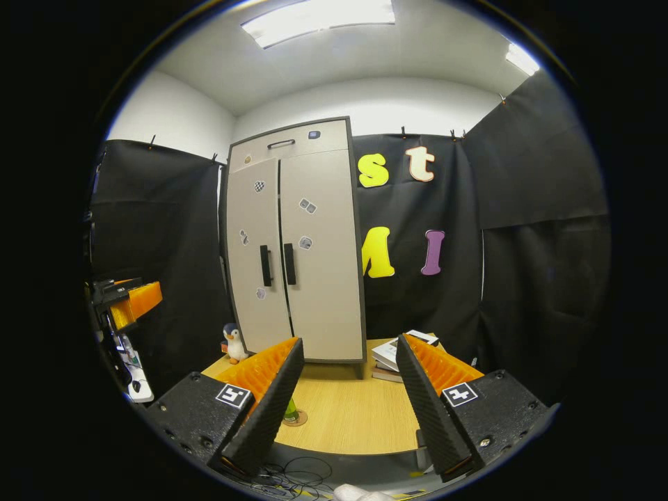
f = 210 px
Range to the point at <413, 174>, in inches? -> 44.6 in.
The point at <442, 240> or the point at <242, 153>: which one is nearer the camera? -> The point at <242, 153>.
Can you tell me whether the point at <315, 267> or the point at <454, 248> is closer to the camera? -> The point at <315, 267>.
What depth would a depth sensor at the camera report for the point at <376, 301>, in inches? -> 47.0 in.
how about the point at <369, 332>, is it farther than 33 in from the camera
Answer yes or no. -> Yes.
